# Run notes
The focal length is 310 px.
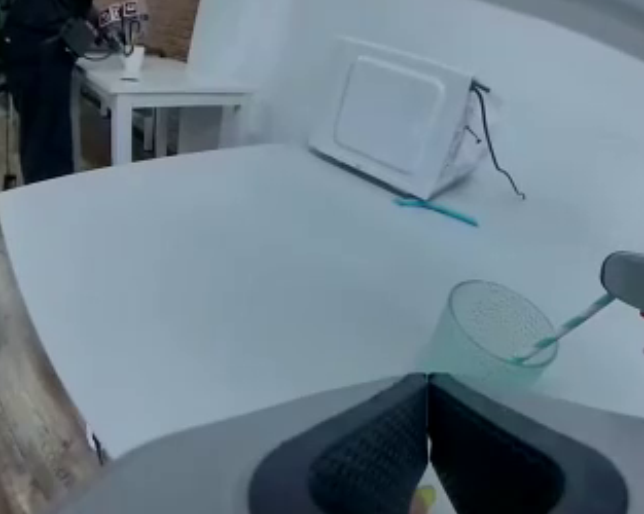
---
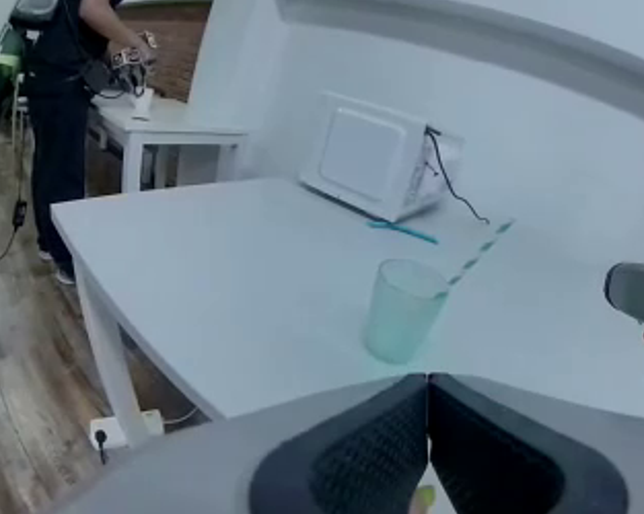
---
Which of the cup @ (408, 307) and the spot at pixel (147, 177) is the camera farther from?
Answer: the spot at pixel (147, 177)
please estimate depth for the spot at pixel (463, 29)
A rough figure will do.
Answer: 919 millimeters
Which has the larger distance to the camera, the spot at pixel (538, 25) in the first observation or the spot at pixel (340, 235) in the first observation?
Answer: the spot at pixel (538, 25) in the first observation
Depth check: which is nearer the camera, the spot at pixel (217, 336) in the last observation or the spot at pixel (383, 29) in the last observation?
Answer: the spot at pixel (217, 336) in the last observation
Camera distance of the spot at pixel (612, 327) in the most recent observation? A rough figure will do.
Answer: 446 millimeters
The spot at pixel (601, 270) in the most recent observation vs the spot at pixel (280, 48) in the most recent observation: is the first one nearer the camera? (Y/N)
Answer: Y
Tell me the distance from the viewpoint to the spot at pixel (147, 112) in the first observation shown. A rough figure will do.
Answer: 2254 millimeters
